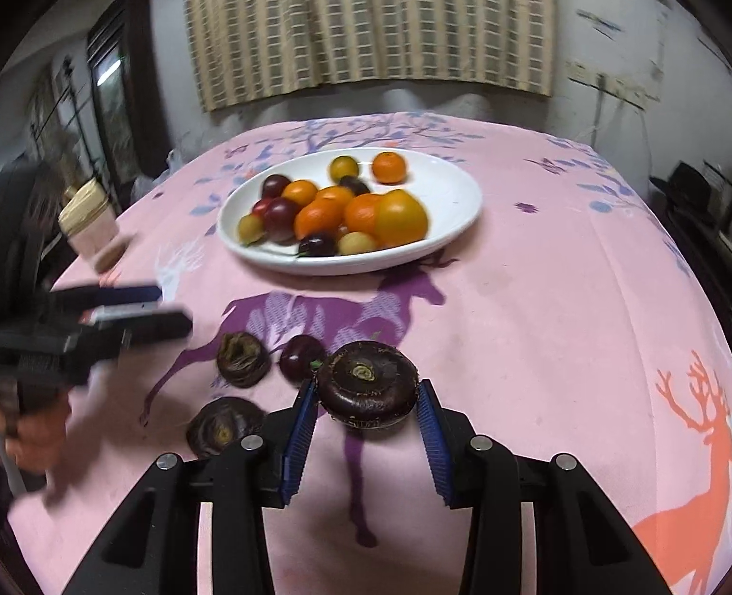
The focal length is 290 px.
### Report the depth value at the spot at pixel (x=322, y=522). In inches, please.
4.1 in from the camera.

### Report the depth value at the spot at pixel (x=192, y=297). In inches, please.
9.0 in from the camera.

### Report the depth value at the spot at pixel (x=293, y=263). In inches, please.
7.3 in from the camera.

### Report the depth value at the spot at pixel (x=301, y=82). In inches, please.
30.5 in from the camera.

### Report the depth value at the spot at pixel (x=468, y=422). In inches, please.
3.5 in from the camera.

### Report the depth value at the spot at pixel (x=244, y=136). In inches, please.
25.0 in from the camera.

